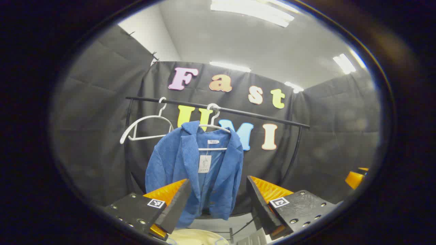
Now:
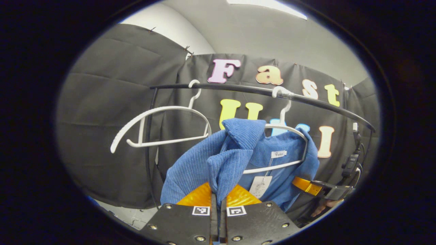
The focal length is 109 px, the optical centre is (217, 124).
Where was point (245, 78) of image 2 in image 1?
[200, 86]
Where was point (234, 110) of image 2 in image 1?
[189, 113]
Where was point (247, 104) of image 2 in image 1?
[200, 109]
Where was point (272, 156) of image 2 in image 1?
[208, 142]
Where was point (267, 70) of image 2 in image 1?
[220, 78]
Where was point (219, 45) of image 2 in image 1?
[184, 49]
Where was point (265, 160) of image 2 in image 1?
[204, 144]
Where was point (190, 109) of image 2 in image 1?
[160, 116]
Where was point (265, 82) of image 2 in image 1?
[216, 90]
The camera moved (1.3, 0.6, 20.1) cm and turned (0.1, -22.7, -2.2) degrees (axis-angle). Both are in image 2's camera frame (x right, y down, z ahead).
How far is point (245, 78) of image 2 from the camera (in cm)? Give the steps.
In image 1: (200, 86)
Lens distortion: too large to triangulate
Estimated depth ≈ 87.8 cm
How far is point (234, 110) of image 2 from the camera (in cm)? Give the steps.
In image 1: (189, 113)
Lens distortion: small
With the camera's turn undone = (189, 113) rotated by (-0.1, 22.7, 2.2) degrees = (233, 113)
Shift in y = 113 - 110 = 3 px, too small to triangulate
Estimated depth ≈ 84.9 cm
